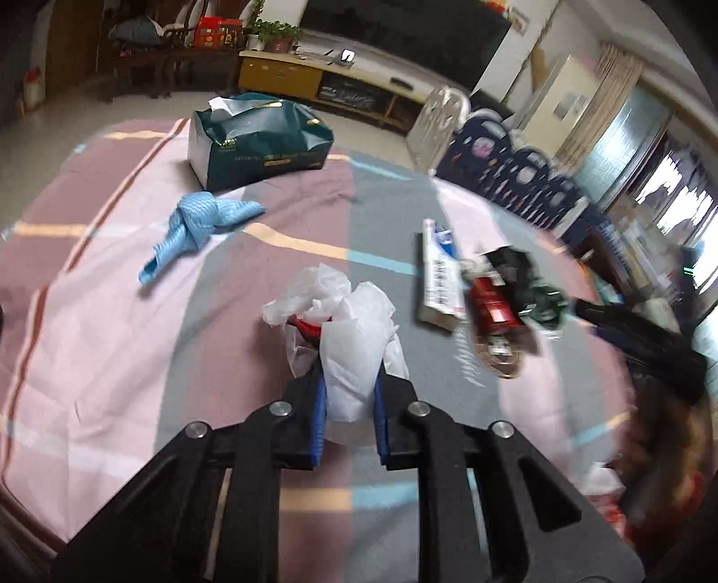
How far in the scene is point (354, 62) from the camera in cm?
180.1

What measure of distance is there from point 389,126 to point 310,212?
221.9cm

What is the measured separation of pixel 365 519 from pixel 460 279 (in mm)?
266

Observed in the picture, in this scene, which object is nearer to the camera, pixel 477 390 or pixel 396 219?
pixel 477 390

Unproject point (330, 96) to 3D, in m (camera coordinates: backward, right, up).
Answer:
(-1.759, -0.129, 1.487)

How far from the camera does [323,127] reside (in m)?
0.294

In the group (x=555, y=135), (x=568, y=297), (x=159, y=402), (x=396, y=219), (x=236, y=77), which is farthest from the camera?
(x=555, y=135)

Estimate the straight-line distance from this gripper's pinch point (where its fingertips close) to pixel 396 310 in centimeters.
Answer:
12.3

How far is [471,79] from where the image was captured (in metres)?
1.835

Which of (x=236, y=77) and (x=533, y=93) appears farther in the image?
(x=533, y=93)

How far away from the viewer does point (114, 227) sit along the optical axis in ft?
0.624

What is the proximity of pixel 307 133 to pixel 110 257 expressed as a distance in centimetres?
24.7

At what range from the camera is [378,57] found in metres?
1.764

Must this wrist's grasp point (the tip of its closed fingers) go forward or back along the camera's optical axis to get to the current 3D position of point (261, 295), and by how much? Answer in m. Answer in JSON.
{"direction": "forward", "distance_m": 0.075}

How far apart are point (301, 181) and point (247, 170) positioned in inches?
2.70

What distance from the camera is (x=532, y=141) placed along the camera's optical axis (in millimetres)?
1944

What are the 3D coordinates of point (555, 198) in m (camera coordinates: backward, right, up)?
(-1.456, 1.464, 0.632)

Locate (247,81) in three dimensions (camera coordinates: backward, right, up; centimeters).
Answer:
(-155.9, -75.8, 157.3)

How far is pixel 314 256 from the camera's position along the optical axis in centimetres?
24.9

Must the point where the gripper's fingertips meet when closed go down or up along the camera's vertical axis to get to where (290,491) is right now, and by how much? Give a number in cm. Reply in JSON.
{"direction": "down", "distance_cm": 8.7}

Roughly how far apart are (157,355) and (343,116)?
2.276 m

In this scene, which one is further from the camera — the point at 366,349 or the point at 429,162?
the point at 429,162

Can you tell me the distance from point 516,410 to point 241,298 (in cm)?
27.4

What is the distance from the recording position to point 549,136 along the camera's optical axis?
1830 millimetres

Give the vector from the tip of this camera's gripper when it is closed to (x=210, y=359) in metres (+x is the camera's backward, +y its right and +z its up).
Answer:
(-0.032, -0.090, -0.012)

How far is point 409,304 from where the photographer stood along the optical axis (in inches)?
10.00

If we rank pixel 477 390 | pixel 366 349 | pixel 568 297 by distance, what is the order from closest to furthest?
pixel 366 349
pixel 477 390
pixel 568 297
